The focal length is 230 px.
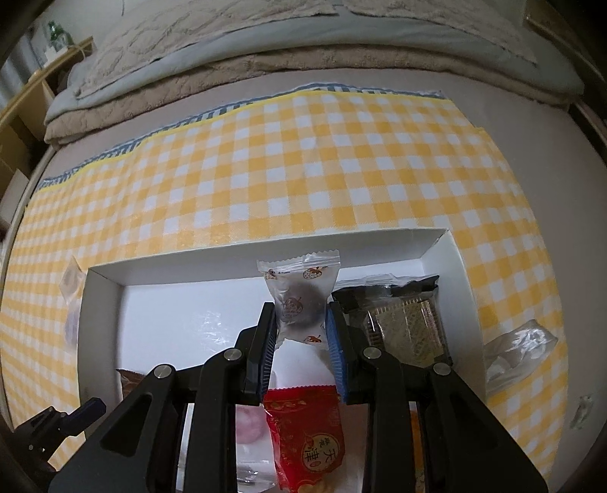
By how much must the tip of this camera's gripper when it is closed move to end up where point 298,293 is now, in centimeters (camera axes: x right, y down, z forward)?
(-0.2, -1.5, -1.5)

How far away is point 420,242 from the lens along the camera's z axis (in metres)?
0.162

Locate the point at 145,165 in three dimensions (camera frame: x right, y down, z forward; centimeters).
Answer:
(-21.9, -12.0, 26.5)

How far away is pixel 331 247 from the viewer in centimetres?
16.2

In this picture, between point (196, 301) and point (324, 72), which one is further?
point (324, 72)

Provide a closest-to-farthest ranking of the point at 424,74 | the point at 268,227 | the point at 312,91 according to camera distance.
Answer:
the point at 268,227 < the point at 312,91 < the point at 424,74

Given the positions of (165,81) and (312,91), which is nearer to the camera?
(312,91)

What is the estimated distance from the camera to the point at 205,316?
0.178 m

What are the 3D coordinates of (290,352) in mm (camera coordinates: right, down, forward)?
(-7, 76, 162)

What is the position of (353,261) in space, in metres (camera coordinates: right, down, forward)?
(0.041, 0.008, 0.178)

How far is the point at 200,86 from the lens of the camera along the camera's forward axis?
38.1 centimetres

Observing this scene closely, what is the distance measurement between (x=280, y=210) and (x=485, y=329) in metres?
0.219

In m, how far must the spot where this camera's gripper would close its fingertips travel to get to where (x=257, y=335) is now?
0.047

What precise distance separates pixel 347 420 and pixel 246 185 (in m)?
0.228

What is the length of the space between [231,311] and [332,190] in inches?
5.58

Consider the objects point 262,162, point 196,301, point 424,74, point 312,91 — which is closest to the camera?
point 196,301

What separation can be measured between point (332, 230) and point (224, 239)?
0.322ft

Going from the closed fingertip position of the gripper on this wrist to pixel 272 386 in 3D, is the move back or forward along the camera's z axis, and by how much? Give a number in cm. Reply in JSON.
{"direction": "forward", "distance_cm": 2.4}

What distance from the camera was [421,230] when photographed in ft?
0.491

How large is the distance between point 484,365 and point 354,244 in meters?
0.127

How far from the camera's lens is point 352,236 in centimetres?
15.3

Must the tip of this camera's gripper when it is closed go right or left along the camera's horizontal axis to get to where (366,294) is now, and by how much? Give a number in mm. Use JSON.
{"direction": "right", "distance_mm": 45}

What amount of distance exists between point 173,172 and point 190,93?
295mm

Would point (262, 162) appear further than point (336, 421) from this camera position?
Yes

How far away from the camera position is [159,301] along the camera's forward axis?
186 millimetres

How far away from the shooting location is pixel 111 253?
0.216m

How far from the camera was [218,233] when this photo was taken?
0.211 meters
